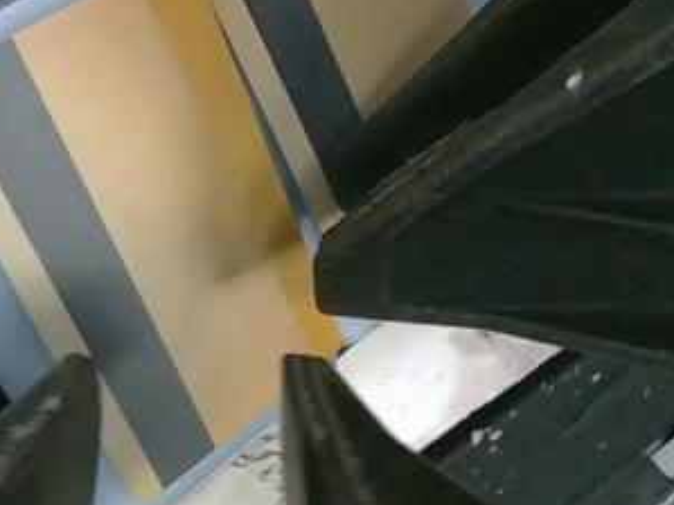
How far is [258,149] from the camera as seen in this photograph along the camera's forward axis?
17.9 cm

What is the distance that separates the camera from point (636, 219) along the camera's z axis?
14.5 centimetres

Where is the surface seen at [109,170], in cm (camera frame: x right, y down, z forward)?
(-3.9, -1.4, 16.2)

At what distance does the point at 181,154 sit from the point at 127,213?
0.047ft

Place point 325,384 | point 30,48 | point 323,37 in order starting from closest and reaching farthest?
point 325,384
point 30,48
point 323,37

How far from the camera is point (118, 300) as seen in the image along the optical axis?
16.7cm

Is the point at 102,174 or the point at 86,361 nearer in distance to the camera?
the point at 86,361

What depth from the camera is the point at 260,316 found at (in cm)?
18.7

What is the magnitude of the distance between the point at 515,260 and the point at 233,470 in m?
0.082

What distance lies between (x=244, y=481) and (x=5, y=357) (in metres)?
0.069

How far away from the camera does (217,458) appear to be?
0.615ft

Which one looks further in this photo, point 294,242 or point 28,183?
point 294,242

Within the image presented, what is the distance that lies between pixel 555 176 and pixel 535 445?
0.138 m

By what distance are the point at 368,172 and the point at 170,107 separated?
4.3 centimetres

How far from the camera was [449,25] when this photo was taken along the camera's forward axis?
0.672 ft

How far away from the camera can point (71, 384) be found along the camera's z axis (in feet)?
0.411

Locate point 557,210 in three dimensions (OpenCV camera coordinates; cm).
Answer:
(3.2, -0.6, 14.8)

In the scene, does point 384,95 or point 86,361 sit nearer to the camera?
point 86,361

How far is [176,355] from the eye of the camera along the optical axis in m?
0.177

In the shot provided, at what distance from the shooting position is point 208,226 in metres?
0.175

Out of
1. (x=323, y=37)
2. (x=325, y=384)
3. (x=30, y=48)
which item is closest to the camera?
(x=325, y=384)

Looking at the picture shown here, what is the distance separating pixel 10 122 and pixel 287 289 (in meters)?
0.064

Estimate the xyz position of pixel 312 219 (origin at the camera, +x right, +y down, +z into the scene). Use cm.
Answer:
(-0.5, -0.6, 19.1)
